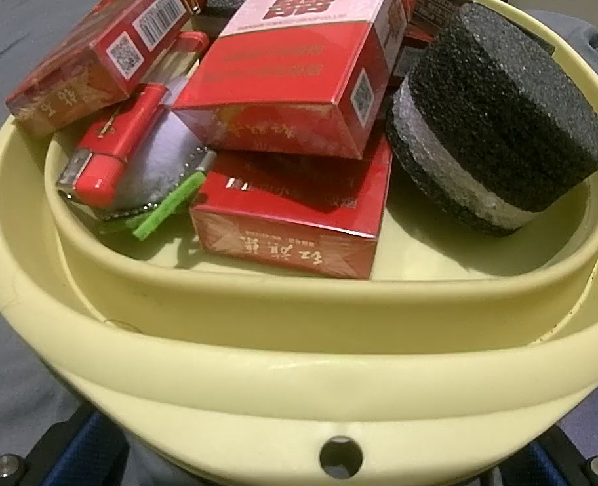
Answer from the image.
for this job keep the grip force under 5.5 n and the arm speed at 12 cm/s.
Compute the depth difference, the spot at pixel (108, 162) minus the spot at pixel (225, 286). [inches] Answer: The spot at pixel (108, 162) sits 1.6 inches further back.
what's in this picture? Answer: a plastic container holding some small red boxes, a lighter and a chunky round piece that looks like foam.
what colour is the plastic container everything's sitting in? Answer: pale yellow
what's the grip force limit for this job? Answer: the grip force should stay under 5.5 n.
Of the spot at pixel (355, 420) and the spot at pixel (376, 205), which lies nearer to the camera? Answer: The spot at pixel (355, 420) is closer.
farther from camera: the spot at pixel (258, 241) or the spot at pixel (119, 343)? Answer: The spot at pixel (258, 241) is further away.
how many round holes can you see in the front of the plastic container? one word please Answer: one
